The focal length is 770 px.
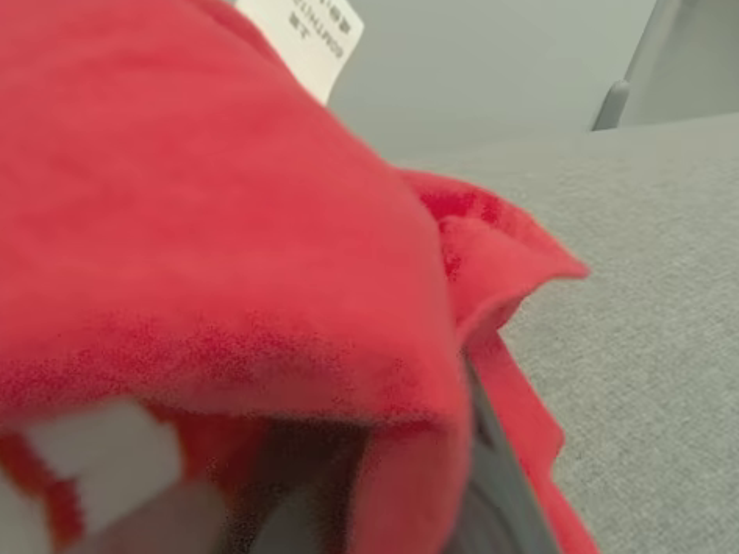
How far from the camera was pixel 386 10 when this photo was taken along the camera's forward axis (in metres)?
0.661

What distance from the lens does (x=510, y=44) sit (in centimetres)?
79.0

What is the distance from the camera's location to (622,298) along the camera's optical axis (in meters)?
0.270

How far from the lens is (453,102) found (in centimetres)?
79.0

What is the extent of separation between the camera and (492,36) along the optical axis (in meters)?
0.768

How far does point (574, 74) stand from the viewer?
2.938 ft

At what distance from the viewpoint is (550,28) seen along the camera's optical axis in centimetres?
81.7

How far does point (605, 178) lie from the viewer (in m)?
0.355

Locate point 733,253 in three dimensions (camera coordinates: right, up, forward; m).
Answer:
(0.151, 0.010, 0.317)

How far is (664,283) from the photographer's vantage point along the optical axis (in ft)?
0.930
